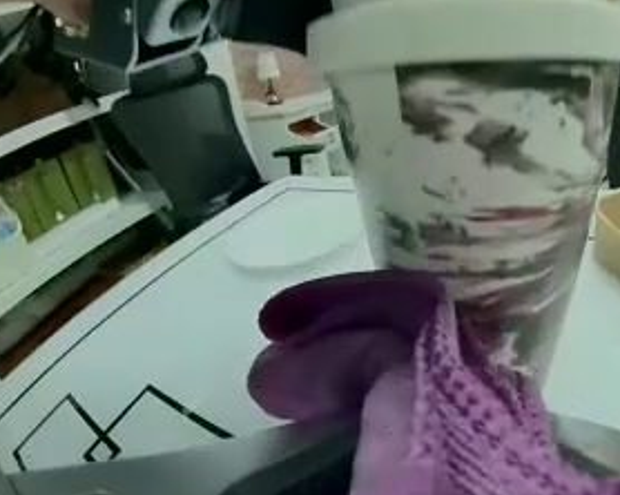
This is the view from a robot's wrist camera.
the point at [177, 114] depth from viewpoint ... 1.50 m
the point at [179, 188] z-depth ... 1.48 m
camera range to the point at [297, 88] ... 3.18 m
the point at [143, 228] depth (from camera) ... 1.69 m
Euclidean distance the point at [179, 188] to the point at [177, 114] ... 0.33 m
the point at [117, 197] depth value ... 1.74 m
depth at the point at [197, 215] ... 1.52 m
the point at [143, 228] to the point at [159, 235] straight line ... 0.10 m
